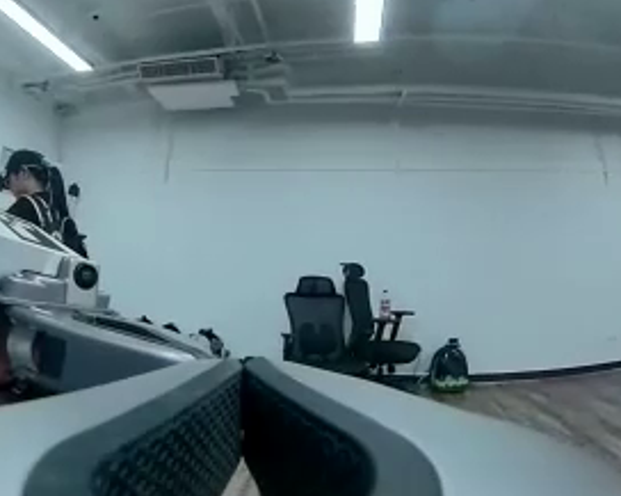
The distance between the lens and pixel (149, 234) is three hundred eighty-five centimetres.
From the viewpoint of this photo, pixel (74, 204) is three hundred ninety-seven centimetres away.
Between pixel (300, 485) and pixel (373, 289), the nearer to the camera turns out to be pixel (300, 485).
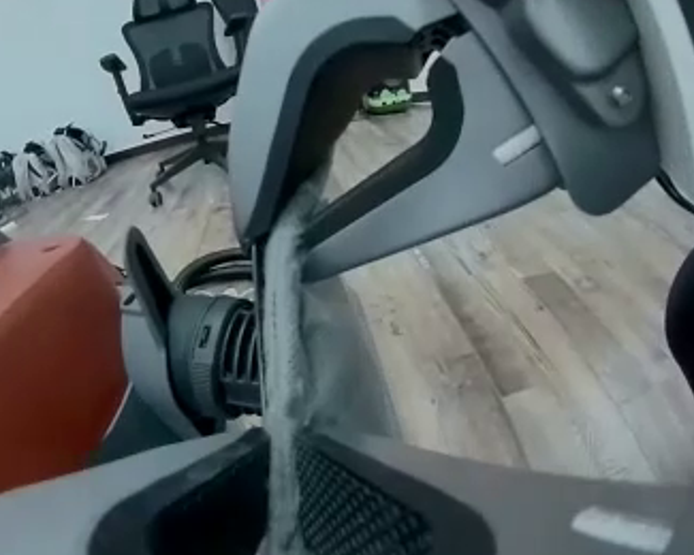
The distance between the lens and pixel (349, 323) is fifteen centimetres.
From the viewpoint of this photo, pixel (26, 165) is one hundred sixty-nine centimetres away.
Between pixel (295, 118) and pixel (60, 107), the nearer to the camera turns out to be pixel (295, 118).
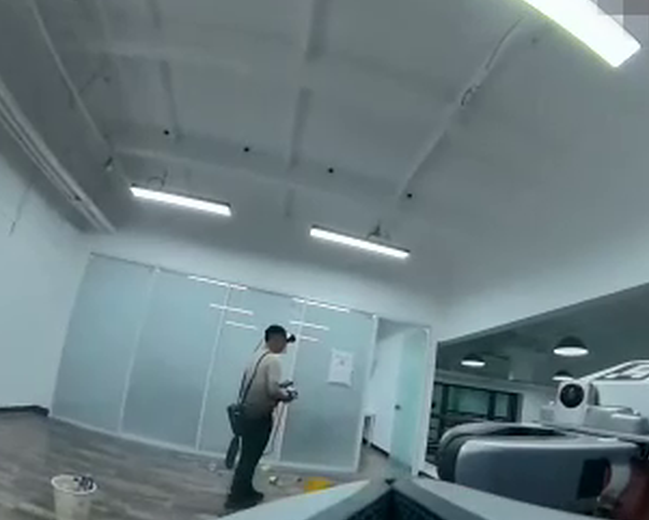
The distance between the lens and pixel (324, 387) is four hundred thirty-five centimetres.
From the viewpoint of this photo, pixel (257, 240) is four hundred ninety-seven centimetres away.
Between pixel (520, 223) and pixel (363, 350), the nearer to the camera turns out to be pixel (520, 223).
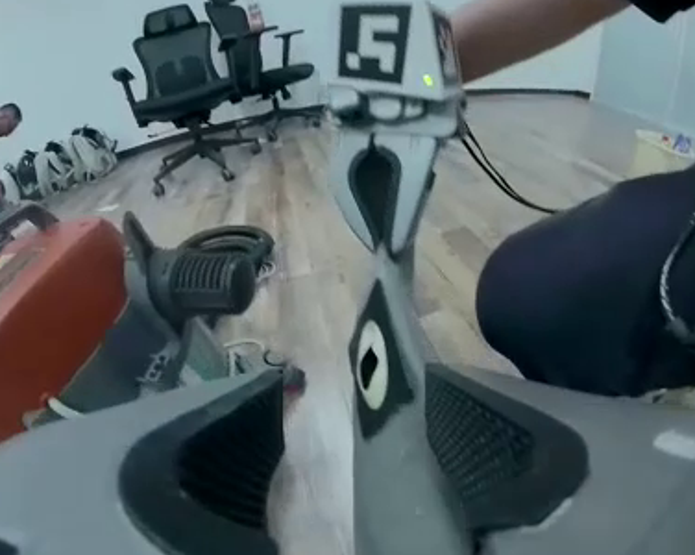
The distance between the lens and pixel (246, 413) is seven centimetres.
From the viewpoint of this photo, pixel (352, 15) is fourteen centimetres away.
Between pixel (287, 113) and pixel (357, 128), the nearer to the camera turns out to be pixel (357, 128).
